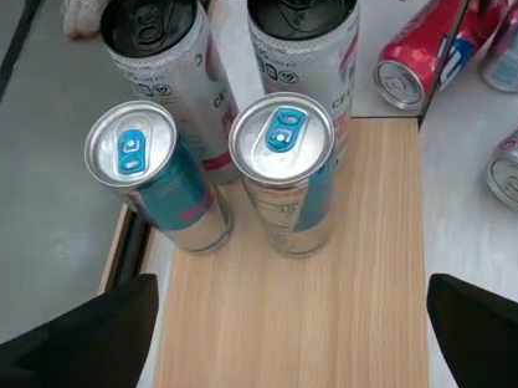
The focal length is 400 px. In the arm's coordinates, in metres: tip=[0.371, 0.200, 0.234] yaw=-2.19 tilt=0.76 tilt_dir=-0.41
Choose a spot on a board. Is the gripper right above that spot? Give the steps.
Board: at (293, 353)
Going straight down, the gripper lands at: (318, 348)
Error right in the picture ≈ -0.018 m
Error up in the picture ≈ -0.003 m
Picture right, in the arm's axes = (cos(yaw), sin(yaw)) = (cos(-2.19), sin(-2.19)) = (-0.580, -0.814)
Picture up, in the arm's axes = (-sin(yaw), cos(yaw)) = (0.814, -0.580)
Move = error right · picture right + error up · picture up = -0.018 · (-0.580, -0.814) + (-0.003) · (0.814, -0.580) = (0.008, 0.016) m
New position = tip + move = (0.371, 0.200) + (0.008, 0.016) = (0.379, 0.216) m
Distance to move = √(0.008² + 0.016²) = 0.018 m
Lined up (within 0.02 m)? 0.018 < 0.02, so yes
